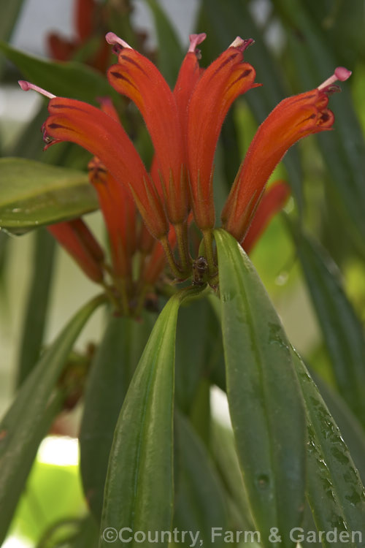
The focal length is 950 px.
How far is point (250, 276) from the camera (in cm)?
30.0
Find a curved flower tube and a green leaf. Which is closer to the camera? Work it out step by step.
Curved flower tube: pixel (275, 147), depth ≈ 32.3 cm
Green leaf: pixel (107, 400), depth ≈ 40.9 cm
Compare the depths: 32.3 < 40.9
Closer to the camera: curved flower tube
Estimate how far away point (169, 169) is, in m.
0.33
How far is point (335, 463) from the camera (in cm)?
30.7
